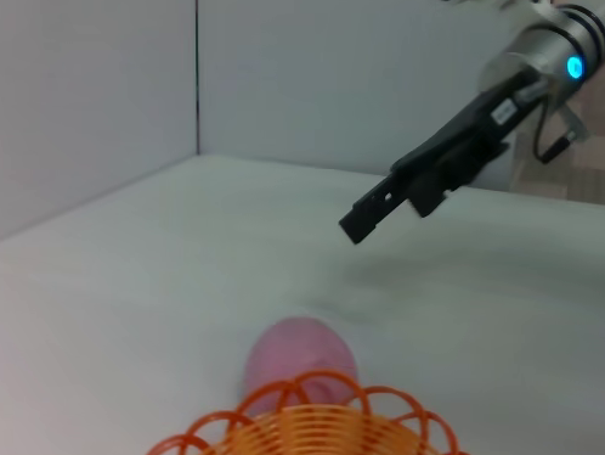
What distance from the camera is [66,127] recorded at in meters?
0.67

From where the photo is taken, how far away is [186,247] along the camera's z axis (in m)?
0.62

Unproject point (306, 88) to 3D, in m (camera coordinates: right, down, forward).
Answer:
(0.005, -0.159, 0.847)

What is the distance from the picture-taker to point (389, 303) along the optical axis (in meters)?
0.53

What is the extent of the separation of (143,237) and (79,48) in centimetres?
18.3

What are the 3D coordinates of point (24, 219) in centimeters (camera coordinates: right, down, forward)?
(-23.7, -0.7, 63.7)

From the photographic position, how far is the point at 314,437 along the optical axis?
1.128 feet

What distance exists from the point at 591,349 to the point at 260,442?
255mm

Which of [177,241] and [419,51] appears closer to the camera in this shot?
[177,241]

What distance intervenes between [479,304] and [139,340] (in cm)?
24.3

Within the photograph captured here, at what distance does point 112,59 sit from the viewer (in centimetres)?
71.5

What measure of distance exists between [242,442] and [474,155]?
23.3cm

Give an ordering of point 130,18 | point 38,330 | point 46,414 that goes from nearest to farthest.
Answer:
point 46,414
point 38,330
point 130,18

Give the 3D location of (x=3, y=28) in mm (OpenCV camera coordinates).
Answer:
(-231, -154, 579)

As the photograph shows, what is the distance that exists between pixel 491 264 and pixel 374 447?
307 millimetres

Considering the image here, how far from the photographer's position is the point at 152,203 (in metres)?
0.72

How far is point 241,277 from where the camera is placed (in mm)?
565

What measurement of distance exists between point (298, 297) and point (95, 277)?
15.2 cm

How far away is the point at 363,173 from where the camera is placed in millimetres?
866

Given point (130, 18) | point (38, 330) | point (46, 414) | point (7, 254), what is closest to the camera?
point (46, 414)

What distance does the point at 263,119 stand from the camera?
874 millimetres

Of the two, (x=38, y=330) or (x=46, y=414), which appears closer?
(x=46, y=414)

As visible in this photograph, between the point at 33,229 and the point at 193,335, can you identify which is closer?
the point at 193,335
